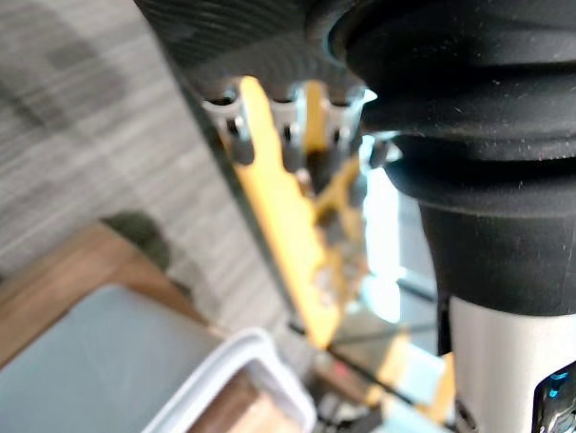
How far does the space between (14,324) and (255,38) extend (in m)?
0.590

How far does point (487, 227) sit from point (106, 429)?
1.260 feet

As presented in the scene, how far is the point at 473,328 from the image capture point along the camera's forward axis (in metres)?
0.078

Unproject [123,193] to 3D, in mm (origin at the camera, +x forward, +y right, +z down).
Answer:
(635, -350, -48)

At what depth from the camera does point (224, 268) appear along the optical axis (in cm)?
91.5

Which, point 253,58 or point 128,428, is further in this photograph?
point 128,428

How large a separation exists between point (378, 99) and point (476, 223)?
0.119 ft

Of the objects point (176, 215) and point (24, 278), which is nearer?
point (24, 278)

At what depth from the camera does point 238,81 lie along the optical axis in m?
0.098

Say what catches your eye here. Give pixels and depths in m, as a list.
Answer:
- smooth black cuff [500,167]: 0.055 m
- small blue light [558,376]: 0.074 m
- silver tube [510,373]: 0.074 m

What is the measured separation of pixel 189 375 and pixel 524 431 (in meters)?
0.302

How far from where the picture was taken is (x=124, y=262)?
502mm

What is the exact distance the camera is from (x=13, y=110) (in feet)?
1.584

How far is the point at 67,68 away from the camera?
518mm

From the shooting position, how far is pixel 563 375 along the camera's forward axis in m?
0.073

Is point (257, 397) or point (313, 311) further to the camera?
point (313, 311)

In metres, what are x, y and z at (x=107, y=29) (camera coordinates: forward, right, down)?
(0.545, -0.322, -0.334)

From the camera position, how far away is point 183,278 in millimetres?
815
